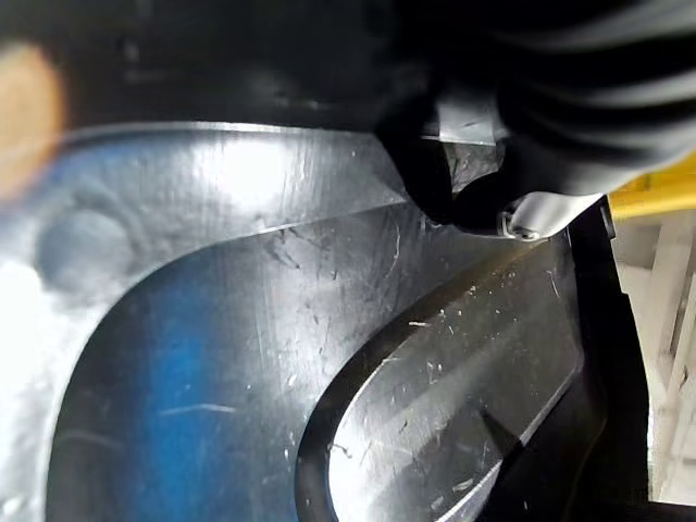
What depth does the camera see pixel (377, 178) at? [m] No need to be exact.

0.08 m.

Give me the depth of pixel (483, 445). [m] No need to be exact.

0.11 m.

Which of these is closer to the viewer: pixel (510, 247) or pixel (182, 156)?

Pixel (182, 156).

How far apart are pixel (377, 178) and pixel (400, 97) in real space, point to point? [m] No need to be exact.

0.02 m.

